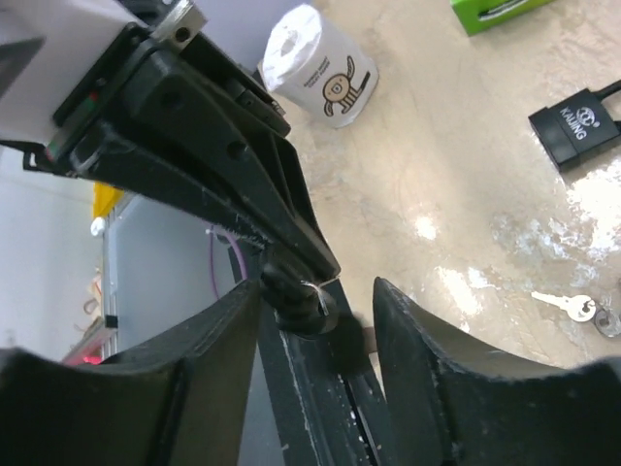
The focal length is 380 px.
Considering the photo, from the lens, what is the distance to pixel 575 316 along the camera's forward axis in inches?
11.62

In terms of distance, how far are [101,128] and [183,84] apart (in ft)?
0.110

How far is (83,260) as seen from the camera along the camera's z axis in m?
2.548

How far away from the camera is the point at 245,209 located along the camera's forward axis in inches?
6.76

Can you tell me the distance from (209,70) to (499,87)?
325mm

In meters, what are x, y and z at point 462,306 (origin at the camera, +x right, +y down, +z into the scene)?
(0.136, 0.063, 0.358)

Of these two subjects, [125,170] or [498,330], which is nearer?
[125,170]

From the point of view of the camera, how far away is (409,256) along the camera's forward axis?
0.406 metres

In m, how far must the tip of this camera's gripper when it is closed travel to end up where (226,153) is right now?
0.064

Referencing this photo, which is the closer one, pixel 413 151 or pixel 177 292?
pixel 413 151

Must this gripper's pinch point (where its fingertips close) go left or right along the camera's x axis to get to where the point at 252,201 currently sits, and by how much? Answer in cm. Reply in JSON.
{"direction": "left", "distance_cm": 2.7}

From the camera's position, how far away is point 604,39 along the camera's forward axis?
0.330 meters

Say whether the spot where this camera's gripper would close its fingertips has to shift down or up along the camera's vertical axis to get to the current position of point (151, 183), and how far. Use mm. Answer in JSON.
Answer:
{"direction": "up", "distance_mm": 40}

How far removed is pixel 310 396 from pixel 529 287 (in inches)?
10.35

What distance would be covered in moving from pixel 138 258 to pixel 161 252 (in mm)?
103

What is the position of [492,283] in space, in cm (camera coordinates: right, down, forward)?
(15.8, 4.1, 34.4)

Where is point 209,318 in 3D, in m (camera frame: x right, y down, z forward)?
(-0.028, 0.021, 0.098)

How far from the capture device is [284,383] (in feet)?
1.537

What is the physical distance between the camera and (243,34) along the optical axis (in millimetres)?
682

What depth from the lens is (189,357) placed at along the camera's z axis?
71 millimetres

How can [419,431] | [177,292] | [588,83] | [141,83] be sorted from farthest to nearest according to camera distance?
[177,292] > [588,83] > [141,83] > [419,431]

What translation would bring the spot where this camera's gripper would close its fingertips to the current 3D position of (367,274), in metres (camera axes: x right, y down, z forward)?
(0.057, 0.022, 0.287)

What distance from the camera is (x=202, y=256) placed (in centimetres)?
65.5

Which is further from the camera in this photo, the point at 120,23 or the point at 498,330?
the point at 498,330

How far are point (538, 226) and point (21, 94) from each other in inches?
14.08

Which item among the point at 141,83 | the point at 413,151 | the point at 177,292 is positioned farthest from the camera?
the point at 177,292

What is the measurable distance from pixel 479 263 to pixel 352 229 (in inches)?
6.26
